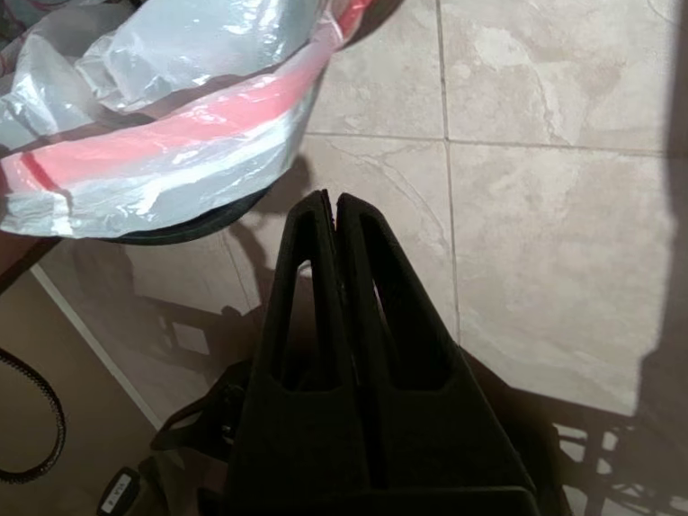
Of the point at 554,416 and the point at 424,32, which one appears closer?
the point at 424,32

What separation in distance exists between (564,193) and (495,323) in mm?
195

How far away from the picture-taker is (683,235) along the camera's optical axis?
20.29 inches

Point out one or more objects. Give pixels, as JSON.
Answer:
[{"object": "bin", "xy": [196, 223]}]

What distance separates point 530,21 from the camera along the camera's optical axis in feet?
1.467

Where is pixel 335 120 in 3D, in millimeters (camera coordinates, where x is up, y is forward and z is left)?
(138, 577, 9)

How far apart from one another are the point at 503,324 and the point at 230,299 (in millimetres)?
394

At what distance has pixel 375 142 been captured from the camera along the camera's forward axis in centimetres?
57.5

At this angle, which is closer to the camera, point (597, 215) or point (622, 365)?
point (597, 215)

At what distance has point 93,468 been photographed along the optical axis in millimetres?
1246

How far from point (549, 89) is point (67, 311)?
1.003 meters

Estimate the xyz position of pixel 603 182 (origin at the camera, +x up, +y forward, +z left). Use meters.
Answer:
(0.066, 0.513, -0.220)

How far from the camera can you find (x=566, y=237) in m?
0.565

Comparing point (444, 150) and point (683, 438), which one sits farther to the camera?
point (683, 438)

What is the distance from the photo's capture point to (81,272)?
1.005m

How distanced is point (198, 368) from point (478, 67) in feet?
2.535

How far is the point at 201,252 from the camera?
2.657 feet

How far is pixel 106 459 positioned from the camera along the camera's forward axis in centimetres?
126.9
